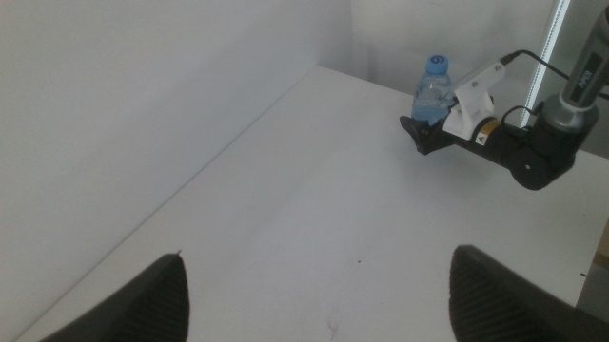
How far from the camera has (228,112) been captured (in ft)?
2.591

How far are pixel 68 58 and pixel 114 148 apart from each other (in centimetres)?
14.6

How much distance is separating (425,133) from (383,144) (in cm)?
9.5

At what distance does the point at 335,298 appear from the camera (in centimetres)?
59.8

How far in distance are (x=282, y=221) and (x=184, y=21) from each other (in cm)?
34.3

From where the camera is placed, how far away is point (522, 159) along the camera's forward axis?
1.756ft

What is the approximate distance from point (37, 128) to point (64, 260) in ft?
0.693

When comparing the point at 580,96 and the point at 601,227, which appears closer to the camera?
the point at 580,96

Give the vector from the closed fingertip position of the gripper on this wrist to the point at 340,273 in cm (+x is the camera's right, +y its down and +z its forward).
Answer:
(4.8, 11.6, 50.2)

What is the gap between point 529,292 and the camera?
90 mm

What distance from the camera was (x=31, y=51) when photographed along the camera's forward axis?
0.495 m

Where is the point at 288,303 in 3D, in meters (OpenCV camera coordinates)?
(-0.022, 0.187, 0.608)

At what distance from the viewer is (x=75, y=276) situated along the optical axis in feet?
2.176

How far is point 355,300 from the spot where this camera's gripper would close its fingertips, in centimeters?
49.6

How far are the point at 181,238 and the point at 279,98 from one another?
0.351m

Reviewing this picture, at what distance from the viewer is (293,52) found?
0.871 m

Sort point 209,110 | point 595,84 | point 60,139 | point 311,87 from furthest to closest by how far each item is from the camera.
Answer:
1. point 311,87
2. point 209,110
3. point 60,139
4. point 595,84

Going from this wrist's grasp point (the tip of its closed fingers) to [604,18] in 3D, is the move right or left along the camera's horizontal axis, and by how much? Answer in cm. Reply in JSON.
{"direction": "right", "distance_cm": 25.6}

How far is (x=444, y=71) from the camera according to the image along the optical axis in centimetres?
62.8

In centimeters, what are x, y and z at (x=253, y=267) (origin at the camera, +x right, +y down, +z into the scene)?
(-7.7, 14.8, 66.0)

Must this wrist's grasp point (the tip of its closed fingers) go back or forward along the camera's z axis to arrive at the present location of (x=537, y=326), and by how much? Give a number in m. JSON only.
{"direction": "back", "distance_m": 0.041}

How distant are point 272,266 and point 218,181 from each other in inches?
8.30

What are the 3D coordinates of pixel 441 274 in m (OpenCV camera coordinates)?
(0.187, 0.141, 0.591)

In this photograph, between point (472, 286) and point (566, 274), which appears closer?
point (472, 286)

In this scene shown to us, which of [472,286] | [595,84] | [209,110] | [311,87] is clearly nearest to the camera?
[472,286]

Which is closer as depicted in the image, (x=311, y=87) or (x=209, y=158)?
(x=209, y=158)

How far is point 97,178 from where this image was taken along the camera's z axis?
0.626 meters
